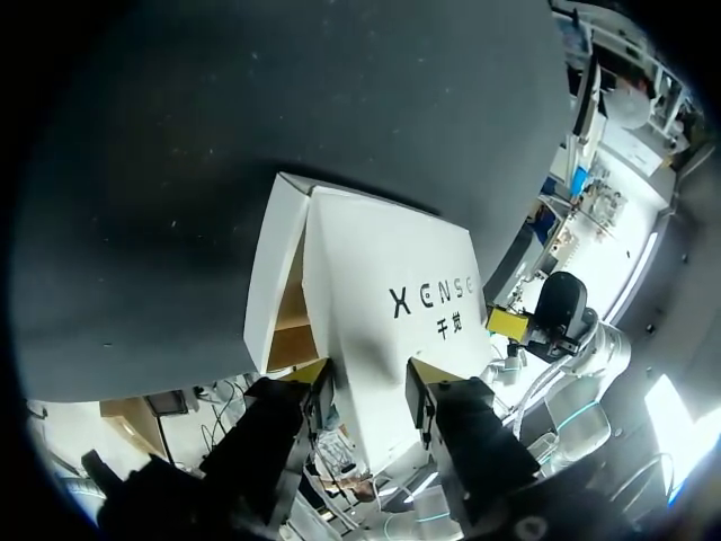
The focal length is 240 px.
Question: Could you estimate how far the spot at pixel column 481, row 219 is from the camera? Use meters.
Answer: 0.345

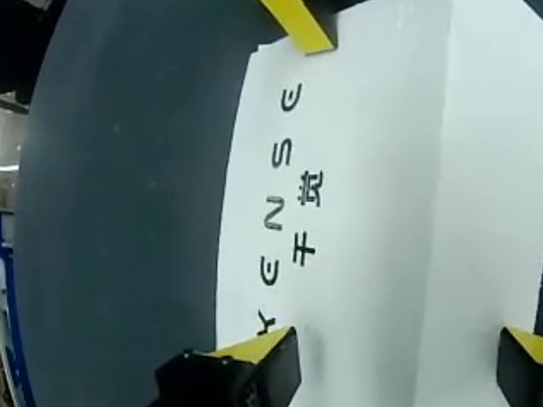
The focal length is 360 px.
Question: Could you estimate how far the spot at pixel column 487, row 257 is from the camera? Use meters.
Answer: 0.096

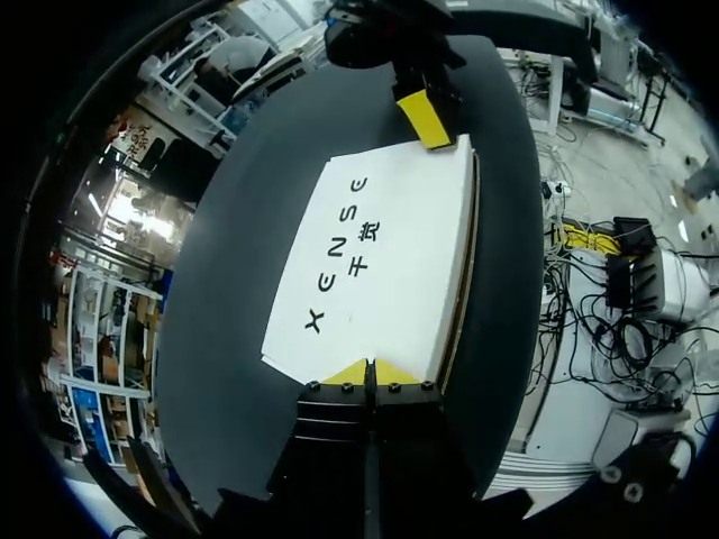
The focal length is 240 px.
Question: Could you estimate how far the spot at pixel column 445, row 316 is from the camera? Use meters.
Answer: 0.112

